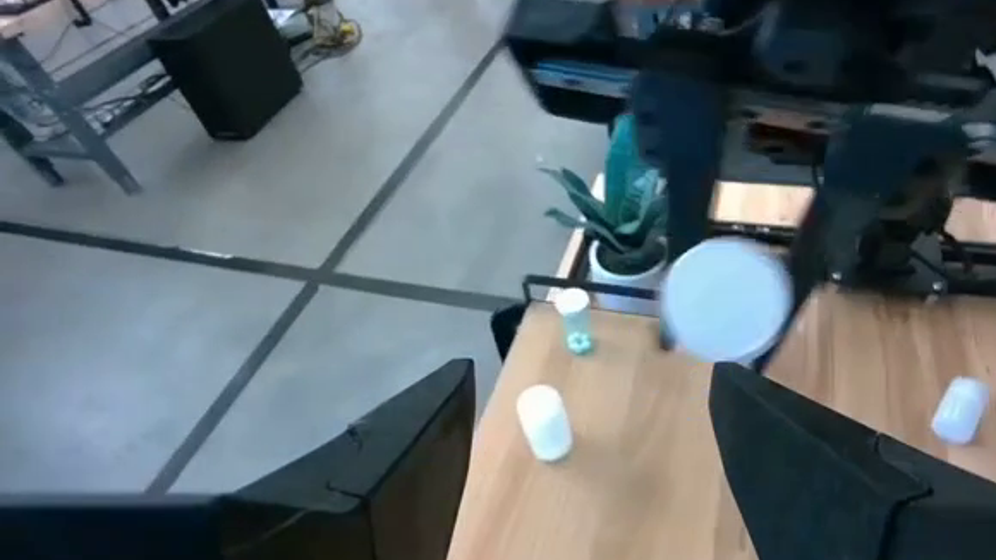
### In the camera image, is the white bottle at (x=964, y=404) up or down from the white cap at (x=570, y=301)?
Down.

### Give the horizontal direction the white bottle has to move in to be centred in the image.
Left.

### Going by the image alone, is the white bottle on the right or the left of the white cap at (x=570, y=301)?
Right.

